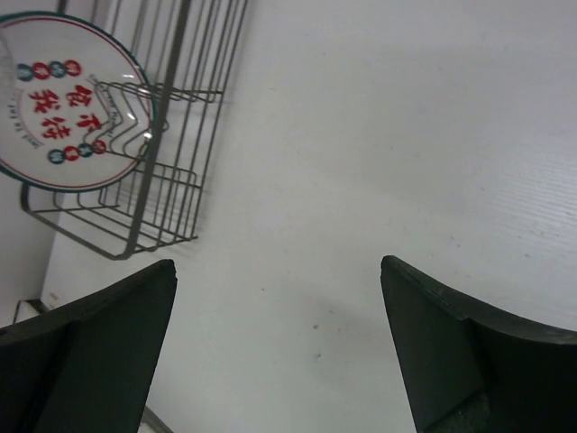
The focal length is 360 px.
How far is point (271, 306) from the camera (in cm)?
36.3
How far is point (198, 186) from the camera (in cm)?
41.8
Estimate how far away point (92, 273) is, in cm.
55.1
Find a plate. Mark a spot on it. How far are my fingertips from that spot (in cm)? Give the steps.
Where the fingertips would meet: at (277, 265), depth ≈ 14.9 cm
Plate: at (75, 133), depth ≈ 43.0 cm
Ahead = object depth − fingertip depth = 43.0 − 14.9 = 28.1 cm
Right of the fingertips ≈ -25.7 cm
Down from the fingertips ≈ -12.4 cm
Distance = √(ahead² + right² + down²) = √(28.1² + (-25.7)² + (-12.4)²) = 40.0 cm
